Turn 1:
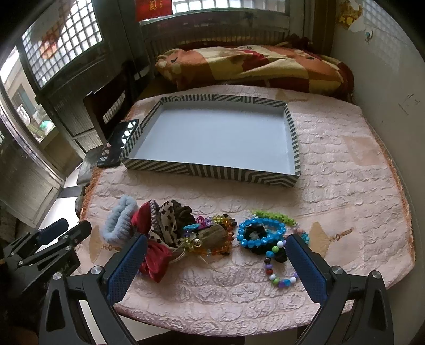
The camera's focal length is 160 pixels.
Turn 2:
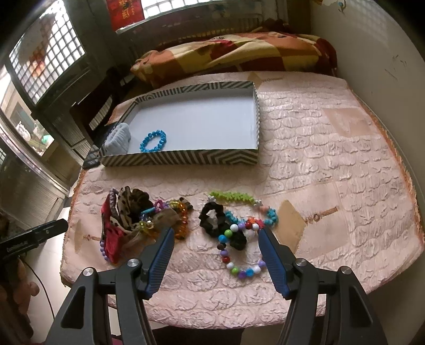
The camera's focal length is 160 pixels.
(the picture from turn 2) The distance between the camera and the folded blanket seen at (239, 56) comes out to 34.0 cm.
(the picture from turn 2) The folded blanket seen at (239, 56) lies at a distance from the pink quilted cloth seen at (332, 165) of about 37.0 cm.
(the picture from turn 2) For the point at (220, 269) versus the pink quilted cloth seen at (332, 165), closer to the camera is the point at (220, 269).
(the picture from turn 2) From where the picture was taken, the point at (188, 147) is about 28.3 cm away.
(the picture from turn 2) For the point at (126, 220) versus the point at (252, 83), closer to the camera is the point at (126, 220).
